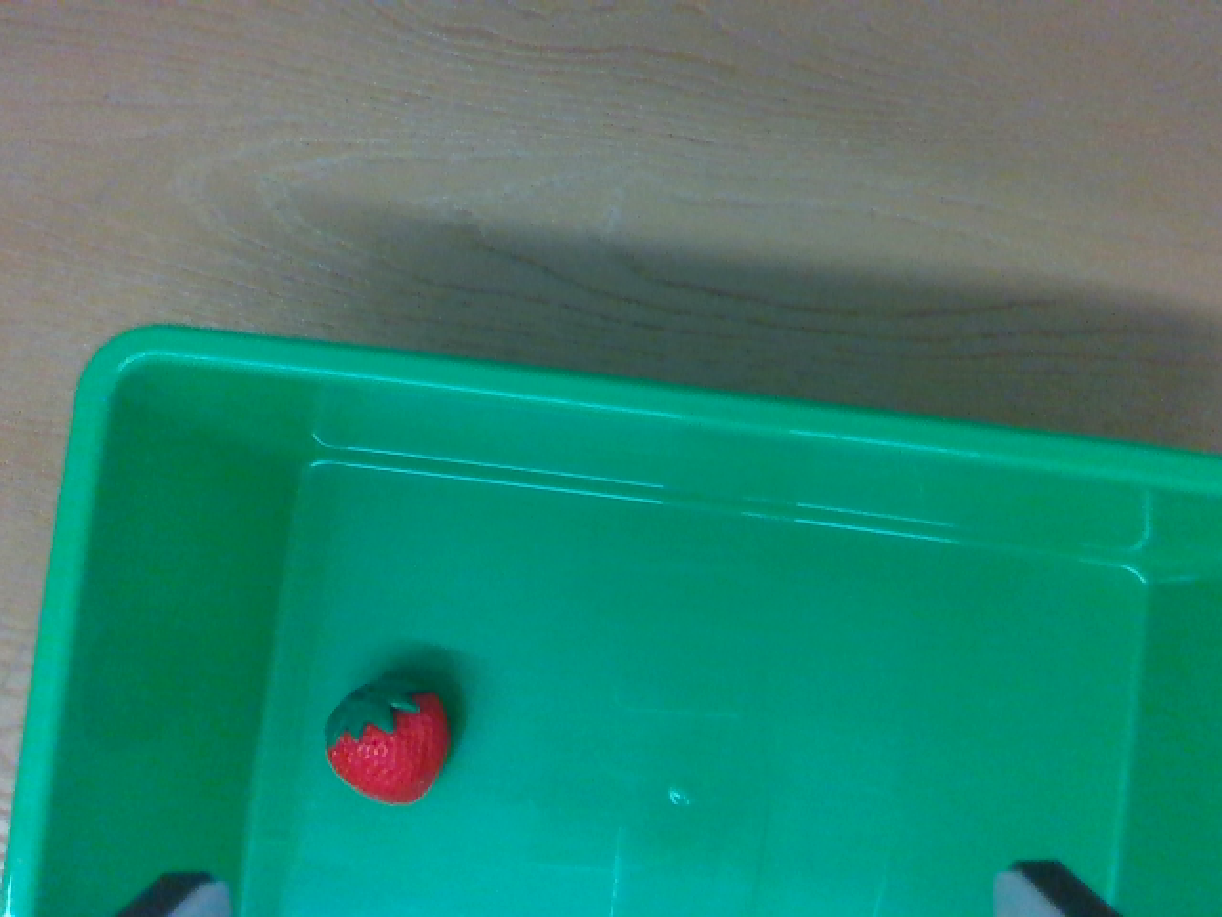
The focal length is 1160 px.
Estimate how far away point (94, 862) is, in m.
0.380
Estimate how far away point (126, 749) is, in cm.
39.0
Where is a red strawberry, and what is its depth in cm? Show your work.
Location: (388, 744)
Endpoints: (388, 679), (388, 803)
Apparent size = 803 - 679 = 124 px
Real size ≈ 4.6 cm
Distance from the camera = focal length * real size / apparent size = 1160 * 4.6 / 124 = 43.0 cm
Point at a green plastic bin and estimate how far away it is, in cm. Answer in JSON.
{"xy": [172, 572], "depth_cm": 40.2}
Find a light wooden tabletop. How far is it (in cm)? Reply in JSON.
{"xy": [613, 153], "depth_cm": 48.3}
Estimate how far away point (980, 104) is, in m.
0.479
